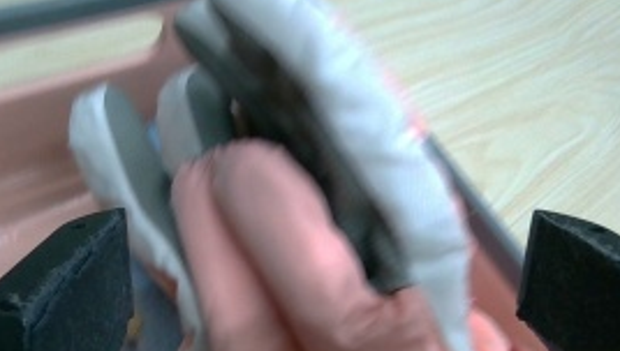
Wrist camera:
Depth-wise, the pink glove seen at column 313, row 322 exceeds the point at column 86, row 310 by 0.04 meters.
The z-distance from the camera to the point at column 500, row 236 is 0.18 meters.
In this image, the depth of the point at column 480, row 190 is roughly 0.31 meters.
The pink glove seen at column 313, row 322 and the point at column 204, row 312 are 0.03 meters apart.
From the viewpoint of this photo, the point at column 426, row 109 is 0.33 meters away.
